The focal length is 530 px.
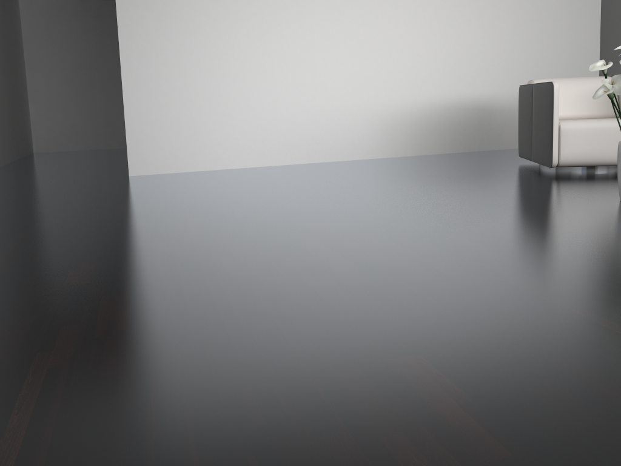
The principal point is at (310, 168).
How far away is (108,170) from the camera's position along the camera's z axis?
17.2 ft

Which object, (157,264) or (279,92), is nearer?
(157,264)

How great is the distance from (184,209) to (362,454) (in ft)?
7.61

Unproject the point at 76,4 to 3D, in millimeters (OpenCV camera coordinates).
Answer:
(-3512, -2461, 8001)

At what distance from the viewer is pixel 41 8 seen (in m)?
7.87

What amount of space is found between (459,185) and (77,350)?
270cm

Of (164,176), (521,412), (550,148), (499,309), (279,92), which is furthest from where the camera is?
(279,92)

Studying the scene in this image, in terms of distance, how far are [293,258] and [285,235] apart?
357 millimetres

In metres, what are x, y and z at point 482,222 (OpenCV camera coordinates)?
(0.77, 0.24, 2.40)

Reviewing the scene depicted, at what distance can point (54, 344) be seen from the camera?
130 centimetres

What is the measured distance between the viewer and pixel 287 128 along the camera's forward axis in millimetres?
5071

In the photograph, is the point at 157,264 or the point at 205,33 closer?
the point at 157,264

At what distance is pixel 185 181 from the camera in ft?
13.7

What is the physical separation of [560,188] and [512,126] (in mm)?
2781

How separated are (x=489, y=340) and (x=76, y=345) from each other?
979 mm

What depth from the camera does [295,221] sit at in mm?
2574

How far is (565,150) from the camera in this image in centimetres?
374

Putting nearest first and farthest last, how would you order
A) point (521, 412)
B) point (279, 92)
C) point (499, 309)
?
point (521, 412) → point (499, 309) → point (279, 92)

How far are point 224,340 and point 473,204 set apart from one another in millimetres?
1913

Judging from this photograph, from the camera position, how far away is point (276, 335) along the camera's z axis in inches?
51.2

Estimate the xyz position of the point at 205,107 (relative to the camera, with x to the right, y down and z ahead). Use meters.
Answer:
(-0.94, -0.56, 4.81)

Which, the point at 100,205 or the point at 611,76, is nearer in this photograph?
the point at 100,205

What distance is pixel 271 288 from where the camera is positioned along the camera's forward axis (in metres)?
1.64
